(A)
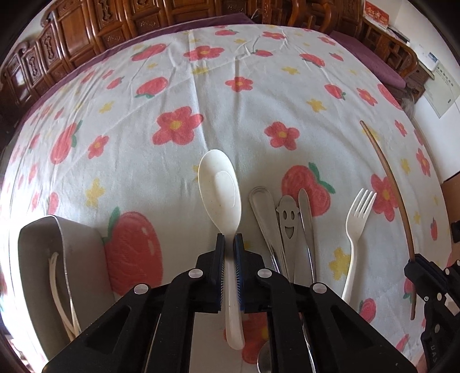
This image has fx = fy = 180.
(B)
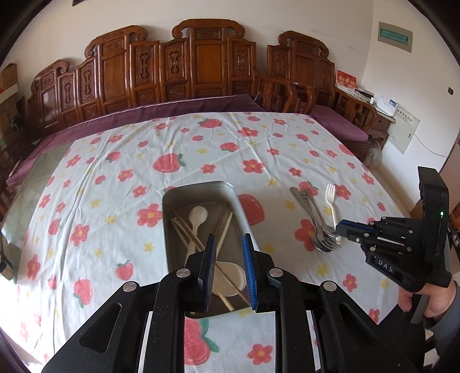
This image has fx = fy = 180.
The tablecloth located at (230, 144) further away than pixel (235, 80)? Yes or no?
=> No.
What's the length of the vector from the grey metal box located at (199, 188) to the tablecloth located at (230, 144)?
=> 23.7 cm or so.
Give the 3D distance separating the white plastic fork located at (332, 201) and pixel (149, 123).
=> They're about 64.4 cm apart.
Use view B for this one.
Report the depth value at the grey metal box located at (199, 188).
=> The camera is 30.6 cm from the grey metal box located at (199, 188).
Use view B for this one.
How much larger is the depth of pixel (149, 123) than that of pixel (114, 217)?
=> Pixel (149, 123) is 27.4 cm farther back.
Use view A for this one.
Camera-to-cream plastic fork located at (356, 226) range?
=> Roughly 13.2 cm.
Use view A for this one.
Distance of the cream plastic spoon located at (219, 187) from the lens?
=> It's 14.2 cm away.
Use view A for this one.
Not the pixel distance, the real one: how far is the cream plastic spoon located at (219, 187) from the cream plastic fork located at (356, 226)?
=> approx 13.2 cm
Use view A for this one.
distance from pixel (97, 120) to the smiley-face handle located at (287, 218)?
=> Looks like 27.4 cm.
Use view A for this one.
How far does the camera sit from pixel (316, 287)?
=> 6.6 cm, roughly.
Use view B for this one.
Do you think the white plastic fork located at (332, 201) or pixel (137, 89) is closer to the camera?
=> The white plastic fork located at (332, 201), it seems.
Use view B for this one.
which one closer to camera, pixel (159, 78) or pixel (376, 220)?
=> That would be pixel (376, 220).
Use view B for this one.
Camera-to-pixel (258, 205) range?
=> Approximately 34.5 cm.
